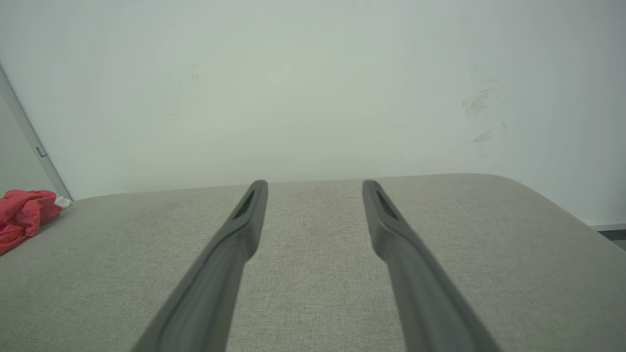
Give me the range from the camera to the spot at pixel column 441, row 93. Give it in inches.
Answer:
about 23.5 in
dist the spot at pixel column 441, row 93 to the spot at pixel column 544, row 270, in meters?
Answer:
about 0.468 m
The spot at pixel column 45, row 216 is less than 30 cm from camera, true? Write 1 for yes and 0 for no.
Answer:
0
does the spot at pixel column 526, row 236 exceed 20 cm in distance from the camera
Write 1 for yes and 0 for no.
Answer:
1
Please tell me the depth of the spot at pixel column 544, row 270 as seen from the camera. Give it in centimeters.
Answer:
about 25.5 cm
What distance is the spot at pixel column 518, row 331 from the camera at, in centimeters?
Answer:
about 20.2 cm
